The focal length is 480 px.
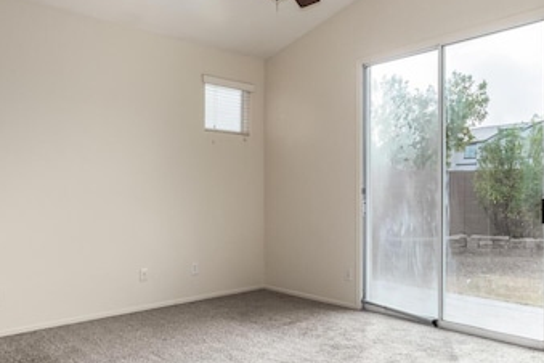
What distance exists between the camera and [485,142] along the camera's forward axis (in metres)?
3.63

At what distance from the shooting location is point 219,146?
210 inches

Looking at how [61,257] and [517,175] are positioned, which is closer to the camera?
[517,175]

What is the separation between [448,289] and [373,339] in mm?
797

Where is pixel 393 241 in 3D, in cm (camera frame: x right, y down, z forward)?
(114, 56, 437)

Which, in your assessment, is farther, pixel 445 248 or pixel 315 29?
pixel 315 29

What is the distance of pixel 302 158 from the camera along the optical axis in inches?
205

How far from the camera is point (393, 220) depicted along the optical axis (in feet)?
14.3

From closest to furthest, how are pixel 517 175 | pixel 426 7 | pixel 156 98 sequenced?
pixel 517 175 → pixel 426 7 → pixel 156 98

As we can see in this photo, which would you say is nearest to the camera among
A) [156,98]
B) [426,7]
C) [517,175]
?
[517,175]

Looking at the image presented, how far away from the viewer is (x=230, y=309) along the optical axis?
4.72 metres

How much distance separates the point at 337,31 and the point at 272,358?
3.19 m

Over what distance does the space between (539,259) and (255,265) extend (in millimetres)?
3185

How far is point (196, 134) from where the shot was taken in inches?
203

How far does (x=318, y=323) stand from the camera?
4122 millimetres

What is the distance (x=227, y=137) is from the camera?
5407mm

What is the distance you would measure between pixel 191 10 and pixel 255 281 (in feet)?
9.75

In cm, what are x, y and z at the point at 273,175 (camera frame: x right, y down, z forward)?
(4, -6, 558)

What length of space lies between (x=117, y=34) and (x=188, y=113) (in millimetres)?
957

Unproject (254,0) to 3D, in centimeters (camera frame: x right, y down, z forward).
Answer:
(-14, -164, 450)

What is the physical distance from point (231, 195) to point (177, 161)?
0.74 meters

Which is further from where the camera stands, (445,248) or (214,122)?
(214,122)

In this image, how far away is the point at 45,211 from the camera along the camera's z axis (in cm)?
427
